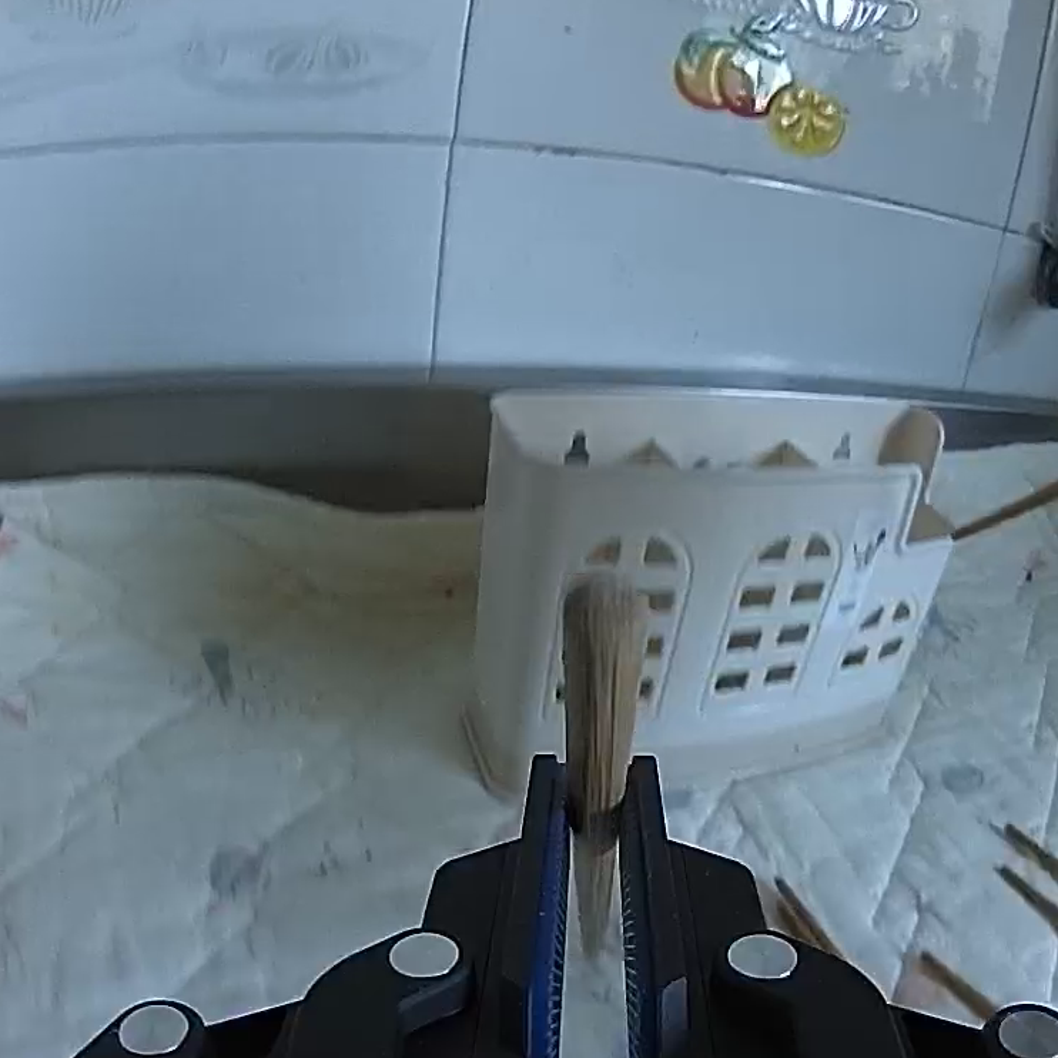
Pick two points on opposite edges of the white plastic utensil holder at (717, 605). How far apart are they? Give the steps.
Actual span: about 15.5 cm
Opposite edges: (707, 391), (707, 777)
Span in pixels = 777 - 391 = 386 px
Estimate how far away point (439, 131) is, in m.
0.353
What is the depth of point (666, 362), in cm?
45.1
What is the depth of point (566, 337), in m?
0.426
